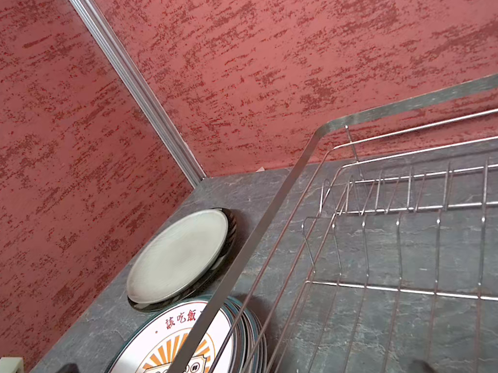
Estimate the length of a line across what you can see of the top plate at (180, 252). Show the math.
True size ≈ 20.4 cm
Edges: (130, 298), (224, 215)
Size in pixels = √((224 − 130)² + (298 − 215)²) = 125 px
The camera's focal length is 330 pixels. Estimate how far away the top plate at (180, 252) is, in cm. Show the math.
Depth = focal length × true size ÷ size in pixels = 330 × 20.4 ÷ 125 = 53.9 cm
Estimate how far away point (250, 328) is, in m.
0.36
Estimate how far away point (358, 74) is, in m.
0.50
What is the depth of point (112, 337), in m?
0.54
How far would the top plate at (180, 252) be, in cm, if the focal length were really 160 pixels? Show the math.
Depth = focal length × true size ÷ size in pixels = 160 × 20.4 ÷ 125 = 26.1 cm
